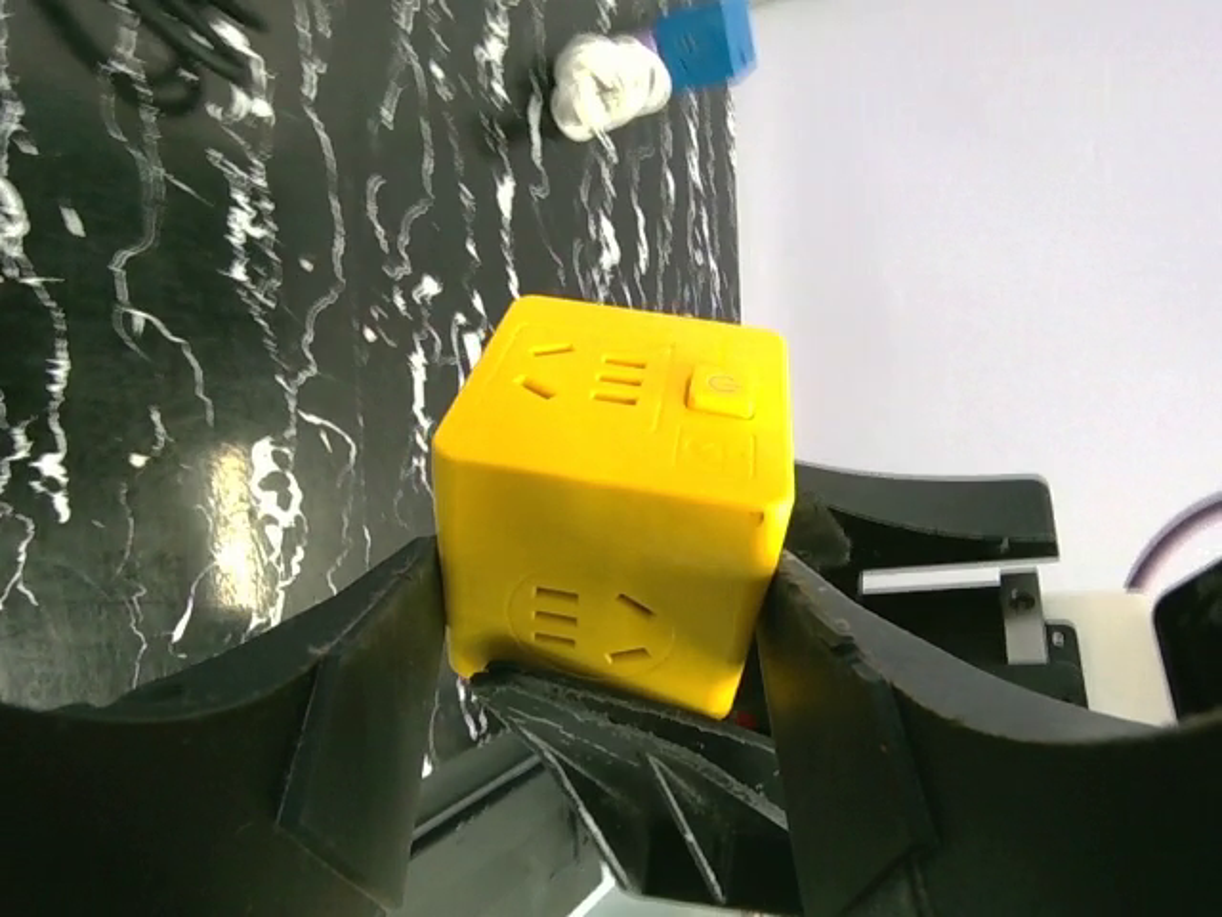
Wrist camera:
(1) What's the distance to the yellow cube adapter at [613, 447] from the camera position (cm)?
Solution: 12.0 cm
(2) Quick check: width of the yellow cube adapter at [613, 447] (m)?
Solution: 0.057 m
